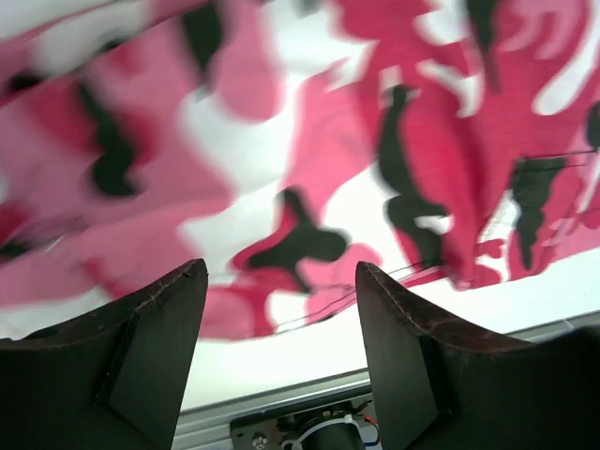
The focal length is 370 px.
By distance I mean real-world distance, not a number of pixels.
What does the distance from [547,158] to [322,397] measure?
11.71 inches

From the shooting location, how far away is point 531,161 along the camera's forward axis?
23.5 cm

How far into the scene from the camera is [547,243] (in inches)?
10.87

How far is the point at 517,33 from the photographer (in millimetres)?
189

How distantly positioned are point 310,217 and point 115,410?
158mm

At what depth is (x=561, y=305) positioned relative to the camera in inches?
15.26

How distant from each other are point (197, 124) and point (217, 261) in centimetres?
7.9

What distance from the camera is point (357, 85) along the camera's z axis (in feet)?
0.609

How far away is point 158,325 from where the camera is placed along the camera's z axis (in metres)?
0.102

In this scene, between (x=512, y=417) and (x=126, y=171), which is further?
(x=126, y=171)

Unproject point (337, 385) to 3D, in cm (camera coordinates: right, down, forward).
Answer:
(4.6, 16.0, 37.4)

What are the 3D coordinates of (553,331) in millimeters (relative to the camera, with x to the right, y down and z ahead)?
(299, 118, 417)

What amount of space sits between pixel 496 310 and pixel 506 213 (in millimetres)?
153

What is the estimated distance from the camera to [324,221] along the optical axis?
22.7 cm

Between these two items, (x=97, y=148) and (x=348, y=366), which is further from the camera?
(x=348, y=366)

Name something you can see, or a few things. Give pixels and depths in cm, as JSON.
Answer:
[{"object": "trousers", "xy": [308, 141], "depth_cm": 19.2}]

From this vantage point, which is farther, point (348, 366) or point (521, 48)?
point (348, 366)

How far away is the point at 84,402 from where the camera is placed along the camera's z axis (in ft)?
0.219
